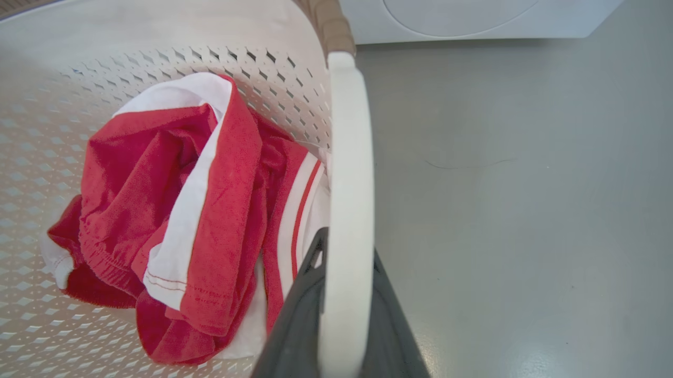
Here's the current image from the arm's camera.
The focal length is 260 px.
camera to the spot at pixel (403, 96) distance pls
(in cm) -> It's roughly 23.2cm from the lens.
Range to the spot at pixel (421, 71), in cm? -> Close to 23.0cm.
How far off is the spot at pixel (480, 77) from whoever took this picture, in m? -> The depth is 0.219m.
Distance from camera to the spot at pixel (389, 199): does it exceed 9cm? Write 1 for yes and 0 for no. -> 1
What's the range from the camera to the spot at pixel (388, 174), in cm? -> That's 22.7cm.
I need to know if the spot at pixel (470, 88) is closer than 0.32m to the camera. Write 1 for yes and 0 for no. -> 1
